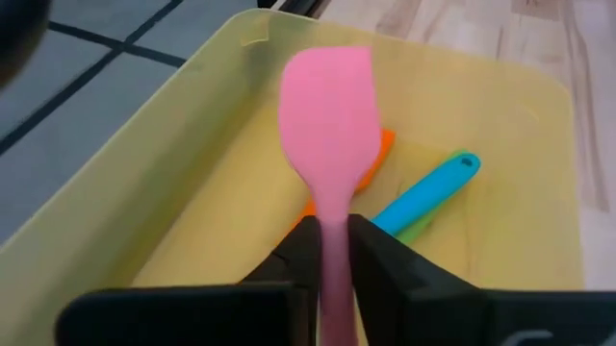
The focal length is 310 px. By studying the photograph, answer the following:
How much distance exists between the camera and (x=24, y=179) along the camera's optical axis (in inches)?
47.11

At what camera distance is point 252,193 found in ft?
0.63

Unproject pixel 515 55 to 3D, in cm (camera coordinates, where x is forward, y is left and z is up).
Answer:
(27.2, -18.1, 10.7)

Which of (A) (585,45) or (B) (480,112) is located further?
(A) (585,45)

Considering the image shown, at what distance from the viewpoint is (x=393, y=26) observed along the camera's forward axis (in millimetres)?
301

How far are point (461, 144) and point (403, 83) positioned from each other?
0.06 m

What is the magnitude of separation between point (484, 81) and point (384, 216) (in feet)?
0.31

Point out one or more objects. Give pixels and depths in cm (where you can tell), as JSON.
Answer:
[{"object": "translucent yellow plastic bin", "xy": [145, 203], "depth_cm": 16.3}, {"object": "blue spatula", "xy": [423, 193], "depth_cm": 16.0}, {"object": "orange spatula", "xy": [377, 156]}, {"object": "pink silicone spatula", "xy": [327, 135], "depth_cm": 9.7}]

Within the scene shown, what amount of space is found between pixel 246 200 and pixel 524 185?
0.17m

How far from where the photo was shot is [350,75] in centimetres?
10.1

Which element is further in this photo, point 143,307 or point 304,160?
point 304,160

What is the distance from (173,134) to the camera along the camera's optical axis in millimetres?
169

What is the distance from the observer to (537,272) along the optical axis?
0.16m

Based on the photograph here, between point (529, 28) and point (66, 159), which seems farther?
point (66, 159)

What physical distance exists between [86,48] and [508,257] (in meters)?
2.15

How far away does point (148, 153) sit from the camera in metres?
0.16

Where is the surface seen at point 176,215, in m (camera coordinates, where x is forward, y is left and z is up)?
(0.182, 0.078, -0.023)

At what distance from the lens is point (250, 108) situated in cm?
22.6
